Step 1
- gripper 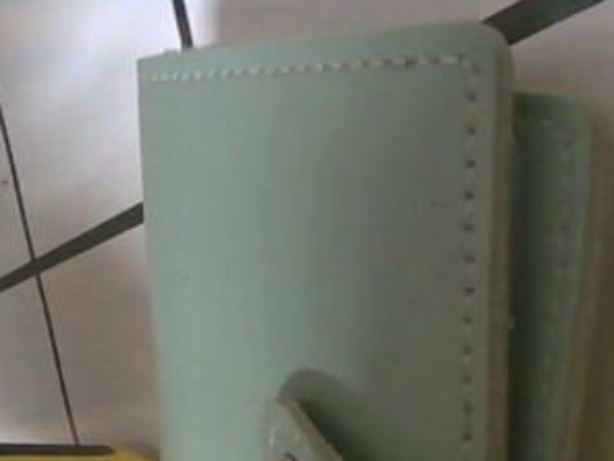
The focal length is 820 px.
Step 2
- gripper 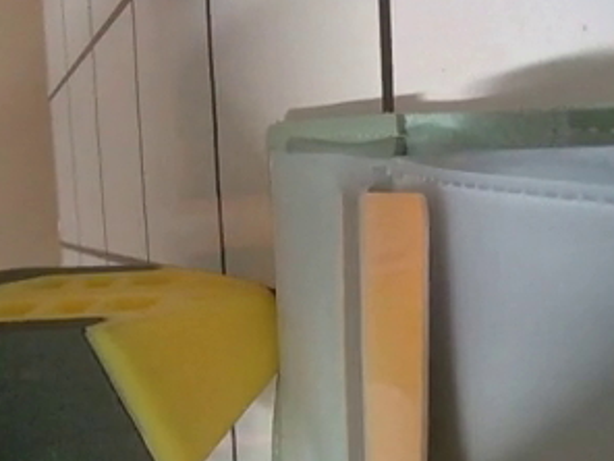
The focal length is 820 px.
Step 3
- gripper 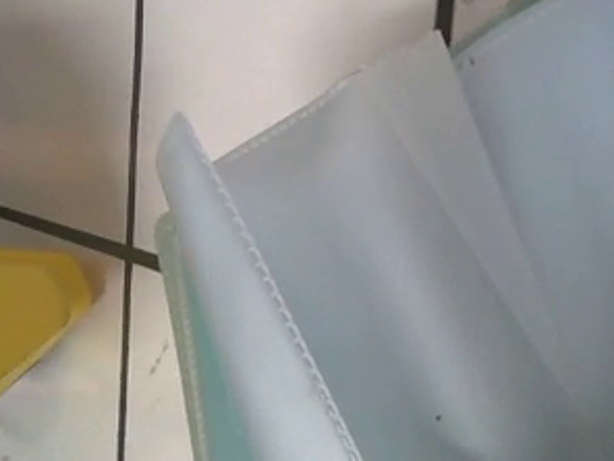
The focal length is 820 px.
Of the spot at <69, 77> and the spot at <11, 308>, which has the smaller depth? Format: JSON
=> {"value": "spot at <11, 308>"}
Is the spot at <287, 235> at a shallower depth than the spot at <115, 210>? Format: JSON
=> {"value": true}
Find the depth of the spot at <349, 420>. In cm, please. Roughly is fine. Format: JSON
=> {"value_cm": 11}
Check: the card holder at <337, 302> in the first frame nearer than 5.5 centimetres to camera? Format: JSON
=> {"value": false}
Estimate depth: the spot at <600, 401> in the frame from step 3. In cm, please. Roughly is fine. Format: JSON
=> {"value_cm": 10}
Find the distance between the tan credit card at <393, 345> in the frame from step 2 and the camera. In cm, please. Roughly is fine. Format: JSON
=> {"value_cm": 11}
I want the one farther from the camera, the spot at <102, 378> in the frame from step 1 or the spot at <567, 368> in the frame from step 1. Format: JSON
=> {"value": "spot at <102, 378> in the frame from step 1"}
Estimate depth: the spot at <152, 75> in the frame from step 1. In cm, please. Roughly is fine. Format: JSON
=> {"value_cm": 12}
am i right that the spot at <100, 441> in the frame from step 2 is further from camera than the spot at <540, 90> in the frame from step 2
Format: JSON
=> {"value": true}
